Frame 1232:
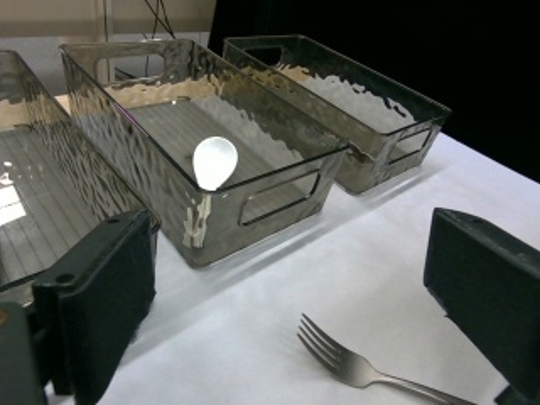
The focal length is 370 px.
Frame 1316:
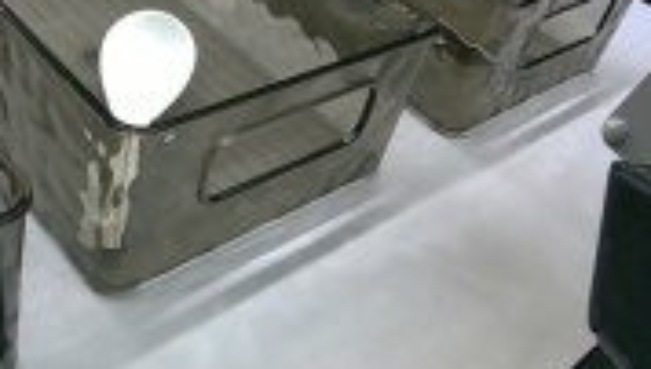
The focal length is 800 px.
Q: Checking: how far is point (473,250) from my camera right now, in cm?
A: 34.1 centimetres
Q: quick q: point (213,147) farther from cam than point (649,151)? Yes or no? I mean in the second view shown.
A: Yes
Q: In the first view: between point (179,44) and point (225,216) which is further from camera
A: Point (179,44)
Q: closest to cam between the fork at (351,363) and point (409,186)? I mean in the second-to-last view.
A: The fork at (351,363)
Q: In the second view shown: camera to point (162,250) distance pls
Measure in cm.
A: 27.3 centimetres
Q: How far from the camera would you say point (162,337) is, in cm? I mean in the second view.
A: 26.5 centimetres
